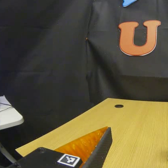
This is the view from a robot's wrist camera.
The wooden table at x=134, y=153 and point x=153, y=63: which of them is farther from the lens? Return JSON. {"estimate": "point x=153, y=63"}
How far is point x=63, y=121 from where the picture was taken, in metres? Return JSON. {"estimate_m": 0.864}
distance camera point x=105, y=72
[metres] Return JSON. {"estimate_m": 0.874}
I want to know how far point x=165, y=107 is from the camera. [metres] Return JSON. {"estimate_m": 0.571}
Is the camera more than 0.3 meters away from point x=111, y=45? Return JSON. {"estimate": true}
